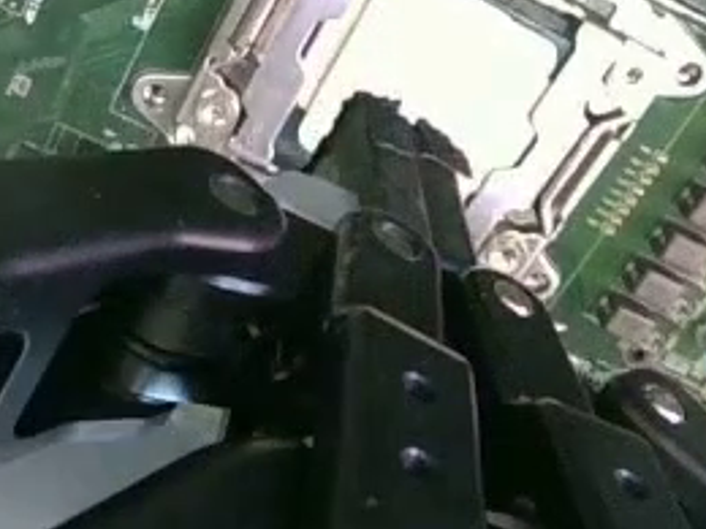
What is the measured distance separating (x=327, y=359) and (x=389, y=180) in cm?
4.6

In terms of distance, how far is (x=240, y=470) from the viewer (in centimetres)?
8.4

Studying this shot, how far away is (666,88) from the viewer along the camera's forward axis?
0.221 meters

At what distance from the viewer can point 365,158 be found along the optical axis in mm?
141

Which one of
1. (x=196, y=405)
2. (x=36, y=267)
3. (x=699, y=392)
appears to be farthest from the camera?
(x=699, y=392)

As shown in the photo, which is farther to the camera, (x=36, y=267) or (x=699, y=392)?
(x=699, y=392)

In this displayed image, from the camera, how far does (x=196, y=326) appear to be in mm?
107

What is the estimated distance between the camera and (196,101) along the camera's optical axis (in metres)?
0.216

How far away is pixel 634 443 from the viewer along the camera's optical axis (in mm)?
100

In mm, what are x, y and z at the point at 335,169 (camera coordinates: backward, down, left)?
(-149, -13, 3)

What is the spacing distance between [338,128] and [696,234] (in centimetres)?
11.2

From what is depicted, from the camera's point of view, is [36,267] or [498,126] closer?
[36,267]

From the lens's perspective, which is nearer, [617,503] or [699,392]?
[617,503]

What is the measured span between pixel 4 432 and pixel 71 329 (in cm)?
1.3

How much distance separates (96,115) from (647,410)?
144 millimetres

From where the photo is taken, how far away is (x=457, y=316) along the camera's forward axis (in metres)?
0.122

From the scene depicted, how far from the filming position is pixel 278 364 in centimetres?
10.9

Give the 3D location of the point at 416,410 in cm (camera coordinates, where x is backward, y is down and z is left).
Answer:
(-8.9, 1.2, -0.5)

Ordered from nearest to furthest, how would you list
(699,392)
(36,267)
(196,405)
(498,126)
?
(36,267) → (196,405) → (498,126) → (699,392)

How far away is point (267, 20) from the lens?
0.208 meters

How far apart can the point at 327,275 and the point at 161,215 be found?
0.065 ft

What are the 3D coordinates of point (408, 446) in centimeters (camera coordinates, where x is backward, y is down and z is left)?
(-8.4, 1.4, -0.4)

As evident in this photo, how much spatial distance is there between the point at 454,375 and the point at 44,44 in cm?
14.8
